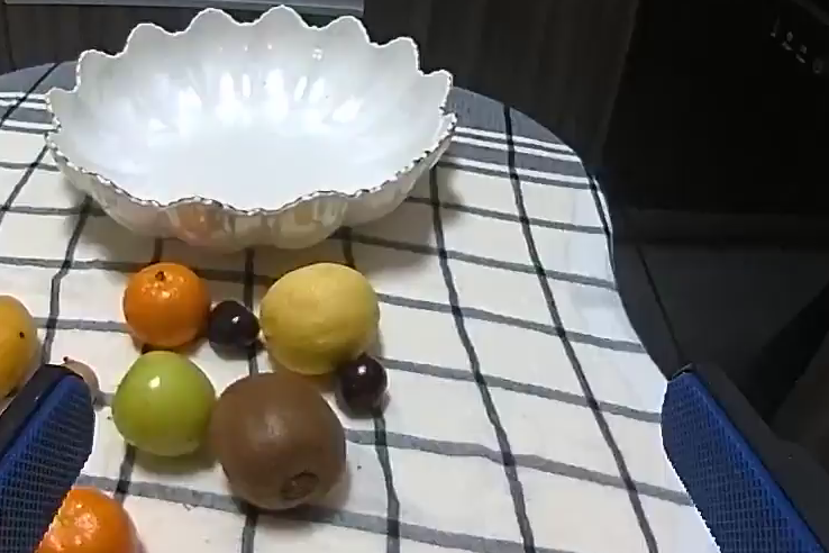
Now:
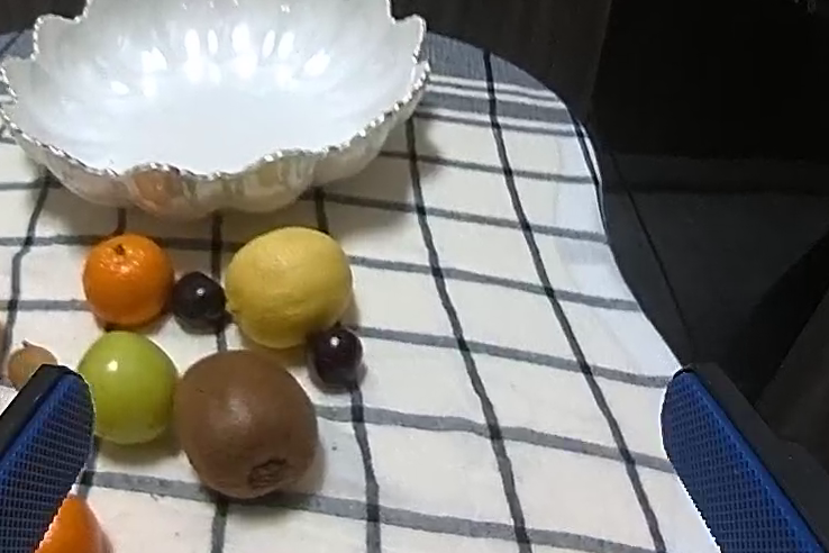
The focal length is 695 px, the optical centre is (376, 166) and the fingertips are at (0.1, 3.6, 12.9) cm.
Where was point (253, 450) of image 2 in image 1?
[288, 463]
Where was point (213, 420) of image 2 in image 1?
[251, 435]
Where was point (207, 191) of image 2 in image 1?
[245, 226]
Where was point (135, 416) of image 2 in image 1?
[172, 430]
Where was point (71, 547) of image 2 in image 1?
[107, 549]
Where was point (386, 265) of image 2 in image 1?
[409, 303]
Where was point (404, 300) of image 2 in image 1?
[426, 336]
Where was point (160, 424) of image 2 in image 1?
[196, 439]
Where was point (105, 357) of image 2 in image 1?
[147, 375]
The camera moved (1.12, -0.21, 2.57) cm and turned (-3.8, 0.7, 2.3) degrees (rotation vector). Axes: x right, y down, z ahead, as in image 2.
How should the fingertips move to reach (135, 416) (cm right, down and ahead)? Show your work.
Same point in image 1: (172, 430)
Lens distortion: too large to triangulate
Depth ≈ 25.6 cm
Right of the camera ≈ -9.7 cm
Down from the camera ≈ 10.1 cm
Offset = (right, down, depth) − fingertips = (-9.7, 10.1, 25.6) − (0.1, 3.6, 12.9) = (-9.8, 6.5, 12.7) cm
Would the fingertips close on that exact spot? no
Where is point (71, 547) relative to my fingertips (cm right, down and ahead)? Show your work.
Same point in image 1: (107, 549)
Lens distortion: too large to triangulate
Depth ≈ 20.6 cm
Right of the camera ≈ -11.0 cm
Down from the camera ≈ 13.8 cm
Offset = (right, down, depth) − fingertips = (-11.0, 13.8, 20.6) − (0.1, 3.6, 12.9) = (-11.1, 10.2, 7.7) cm
Would the fingertips close on that exact spot? no
